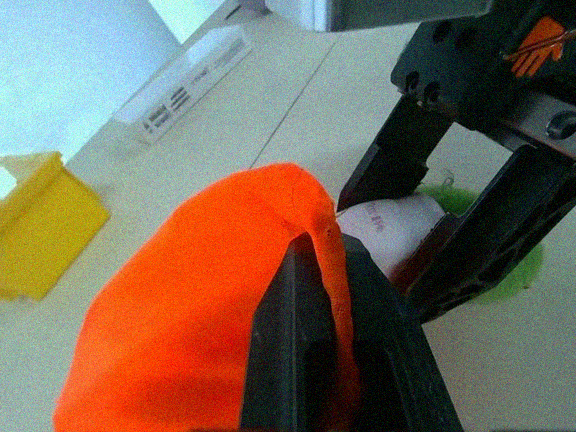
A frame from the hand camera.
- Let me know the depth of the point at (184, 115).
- 43.3 centimeters
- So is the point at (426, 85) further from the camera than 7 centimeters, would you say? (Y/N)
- Y
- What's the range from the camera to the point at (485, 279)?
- 10.3 centimeters
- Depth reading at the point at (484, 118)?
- 9.4 centimeters
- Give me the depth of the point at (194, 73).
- 43.2 centimeters
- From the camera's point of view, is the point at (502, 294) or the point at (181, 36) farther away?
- the point at (181, 36)
